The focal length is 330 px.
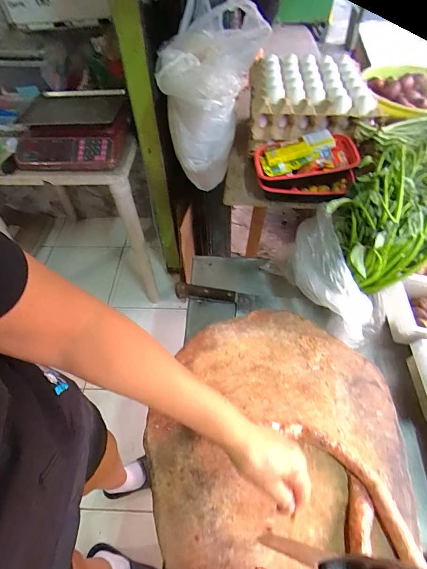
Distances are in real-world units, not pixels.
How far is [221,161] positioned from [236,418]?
2.231 ft

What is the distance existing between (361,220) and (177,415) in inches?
18.14

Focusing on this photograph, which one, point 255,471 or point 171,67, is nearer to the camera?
point 255,471

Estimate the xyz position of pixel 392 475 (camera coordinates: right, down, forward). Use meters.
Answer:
(0.256, 0.273, 0.465)

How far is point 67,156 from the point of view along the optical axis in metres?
0.966

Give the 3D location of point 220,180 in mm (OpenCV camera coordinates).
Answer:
(21, -295, 922)

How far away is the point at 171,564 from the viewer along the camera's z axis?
0.411 metres

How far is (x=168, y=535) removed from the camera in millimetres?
428

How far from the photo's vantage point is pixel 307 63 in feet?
2.668

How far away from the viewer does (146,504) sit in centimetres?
104.6

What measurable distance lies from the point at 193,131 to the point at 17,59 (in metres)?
0.857

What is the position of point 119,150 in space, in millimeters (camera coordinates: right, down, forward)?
(-286, -410, 994)

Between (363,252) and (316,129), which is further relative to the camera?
(316,129)

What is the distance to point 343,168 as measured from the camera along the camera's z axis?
676 mm

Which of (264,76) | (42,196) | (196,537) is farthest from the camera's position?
(42,196)

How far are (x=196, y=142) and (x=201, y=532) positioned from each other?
778 mm

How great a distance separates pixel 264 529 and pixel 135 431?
2.729ft

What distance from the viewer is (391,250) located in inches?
23.27

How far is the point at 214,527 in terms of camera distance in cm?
43.0

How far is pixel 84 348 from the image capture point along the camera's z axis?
0.325 metres

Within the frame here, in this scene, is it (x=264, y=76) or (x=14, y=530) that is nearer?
(x=14, y=530)

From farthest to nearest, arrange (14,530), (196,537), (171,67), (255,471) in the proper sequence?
1. (171,67)
2. (196,537)
3. (255,471)
4. (14,530)

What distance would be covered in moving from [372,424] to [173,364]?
0.348m
